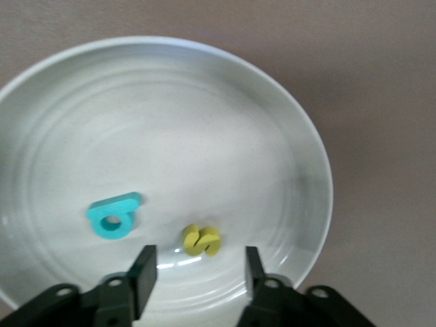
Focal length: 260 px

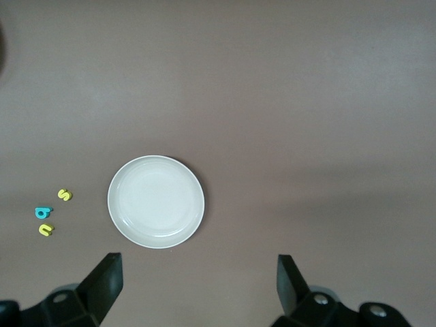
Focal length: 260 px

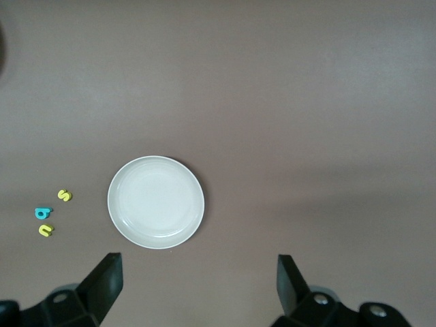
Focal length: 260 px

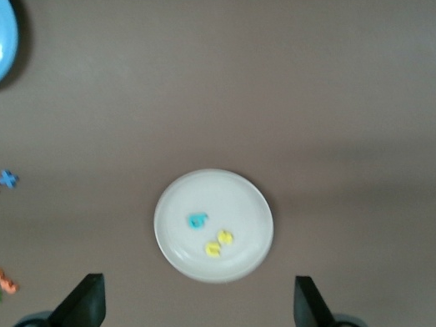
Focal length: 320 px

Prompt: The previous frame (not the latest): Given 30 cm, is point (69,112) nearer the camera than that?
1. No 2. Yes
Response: 1

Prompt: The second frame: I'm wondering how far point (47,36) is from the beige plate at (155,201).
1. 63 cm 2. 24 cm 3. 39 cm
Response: 3

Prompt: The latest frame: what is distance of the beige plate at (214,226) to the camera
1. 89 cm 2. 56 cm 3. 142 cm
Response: 2

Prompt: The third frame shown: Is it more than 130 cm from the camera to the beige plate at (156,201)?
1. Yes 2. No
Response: 2

